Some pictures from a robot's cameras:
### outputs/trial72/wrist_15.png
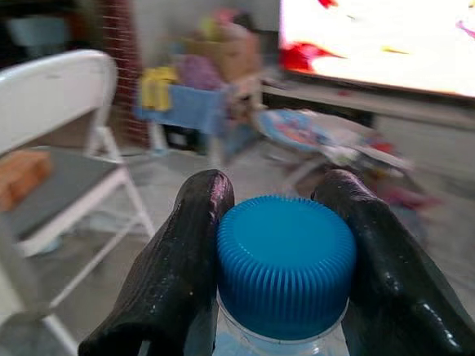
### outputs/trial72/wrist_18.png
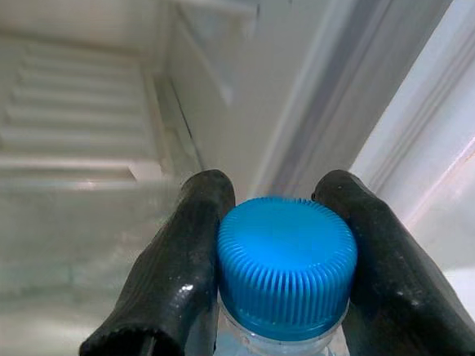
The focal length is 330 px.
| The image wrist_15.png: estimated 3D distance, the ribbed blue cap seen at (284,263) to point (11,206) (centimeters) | 93.9 |
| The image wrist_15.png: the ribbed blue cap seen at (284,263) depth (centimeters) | 6.4 |
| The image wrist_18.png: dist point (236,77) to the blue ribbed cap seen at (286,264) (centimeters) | 21.9 |
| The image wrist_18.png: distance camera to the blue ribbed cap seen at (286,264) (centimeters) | 6.4 |
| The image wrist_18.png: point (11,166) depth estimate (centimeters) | 25.7 |
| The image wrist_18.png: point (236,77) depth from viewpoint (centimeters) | 26.0 |
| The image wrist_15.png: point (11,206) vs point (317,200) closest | point (317,200) |
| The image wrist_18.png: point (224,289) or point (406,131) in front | point (224,289) |
